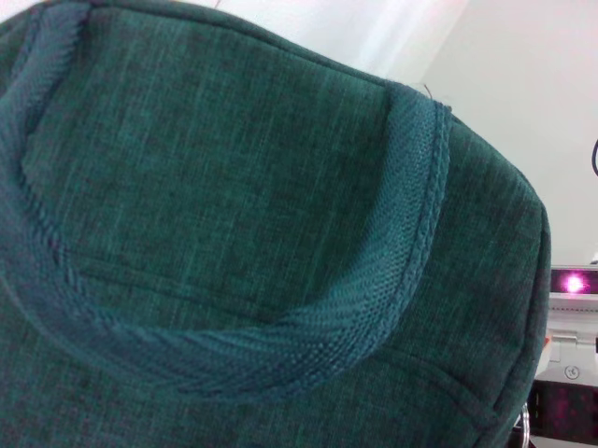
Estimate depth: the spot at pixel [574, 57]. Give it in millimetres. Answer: 1374
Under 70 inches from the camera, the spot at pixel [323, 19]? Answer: Yes.
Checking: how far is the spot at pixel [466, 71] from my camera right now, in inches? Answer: 55.1
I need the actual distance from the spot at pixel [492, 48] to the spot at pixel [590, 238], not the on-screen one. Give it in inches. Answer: 20.1
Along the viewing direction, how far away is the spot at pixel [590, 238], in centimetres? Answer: 134.8
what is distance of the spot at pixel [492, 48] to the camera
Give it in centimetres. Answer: 139.5
